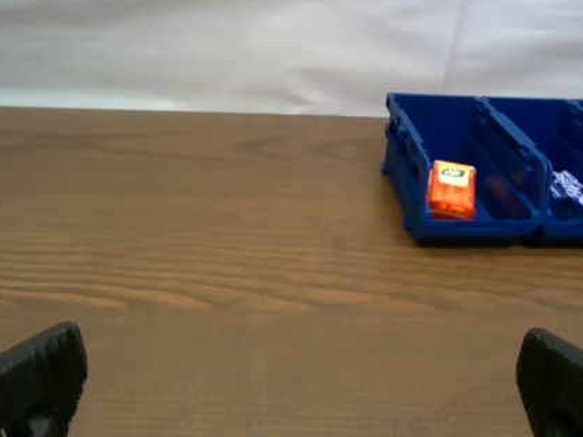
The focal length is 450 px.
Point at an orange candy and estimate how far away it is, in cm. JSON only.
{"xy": [450, 179], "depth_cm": 39.4}
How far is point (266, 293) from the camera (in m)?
0.34
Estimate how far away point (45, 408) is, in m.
0.09
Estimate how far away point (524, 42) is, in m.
0.56
